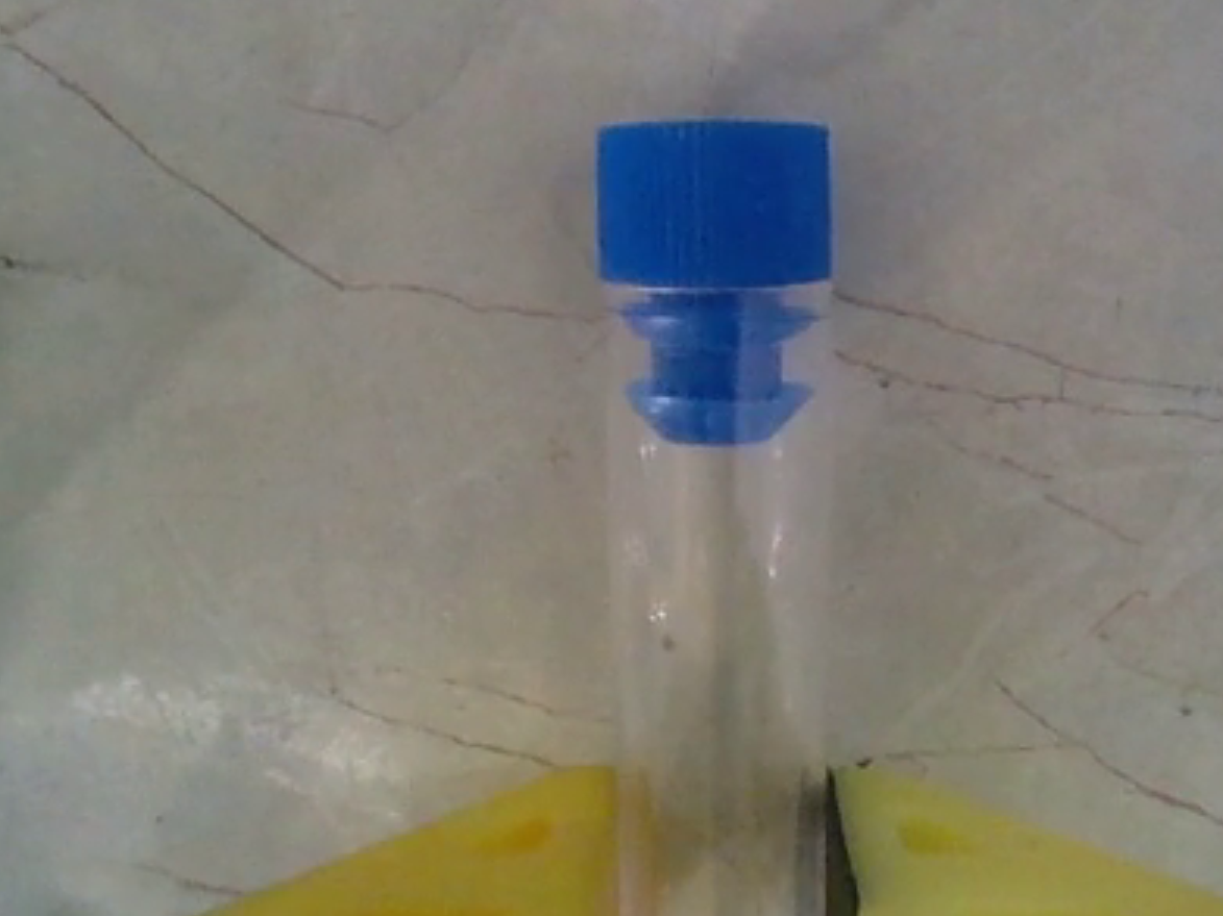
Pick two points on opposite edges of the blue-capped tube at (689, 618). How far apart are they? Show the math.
Real span ≈ 1.6 cm
Opposite edges: (614, 620), (823, 617)
Span in pixels = √((823 − 614)² + (620 − 617)²) = 209 px
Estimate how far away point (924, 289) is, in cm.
8.9
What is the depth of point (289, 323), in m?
0.09
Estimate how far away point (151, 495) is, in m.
0.09
